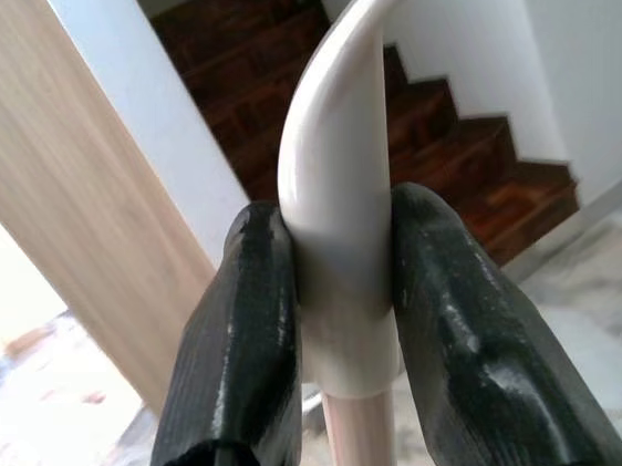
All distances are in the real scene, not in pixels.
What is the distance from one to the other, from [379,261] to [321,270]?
11 mm

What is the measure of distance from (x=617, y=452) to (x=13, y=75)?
142.0 centimetres

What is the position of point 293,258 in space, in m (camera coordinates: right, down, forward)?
(-0.003, 0.005, 0.084)

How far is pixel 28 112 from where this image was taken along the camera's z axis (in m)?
1.168

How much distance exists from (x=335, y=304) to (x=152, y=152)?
2.894 ft

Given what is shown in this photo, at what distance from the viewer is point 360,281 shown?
0.084 meters

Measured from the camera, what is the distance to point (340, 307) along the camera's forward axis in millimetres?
88

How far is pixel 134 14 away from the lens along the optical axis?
33.49 inches

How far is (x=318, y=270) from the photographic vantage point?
84 millimetres

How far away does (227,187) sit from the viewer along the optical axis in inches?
37.15

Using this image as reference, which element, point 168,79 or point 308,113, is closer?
point 308,113

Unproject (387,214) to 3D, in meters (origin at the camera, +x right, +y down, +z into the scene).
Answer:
(0.014, -0.004, 0.082)

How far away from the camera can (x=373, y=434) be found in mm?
108

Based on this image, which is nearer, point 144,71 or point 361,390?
point 361,390

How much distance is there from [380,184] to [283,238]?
0.064ft

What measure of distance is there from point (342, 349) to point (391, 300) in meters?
0.015

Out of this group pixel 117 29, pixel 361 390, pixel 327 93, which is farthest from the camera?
pixel 117 29

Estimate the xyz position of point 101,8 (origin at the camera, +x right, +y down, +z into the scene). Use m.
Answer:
(-0.400, -0.429, 0.833)

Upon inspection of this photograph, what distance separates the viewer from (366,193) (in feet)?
0.253

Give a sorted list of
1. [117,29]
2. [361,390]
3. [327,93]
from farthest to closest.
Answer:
[117,29] → [361,390] → [327,93]

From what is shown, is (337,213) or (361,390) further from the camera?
(361,390)

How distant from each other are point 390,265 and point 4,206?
1.401m

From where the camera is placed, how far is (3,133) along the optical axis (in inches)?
45.64
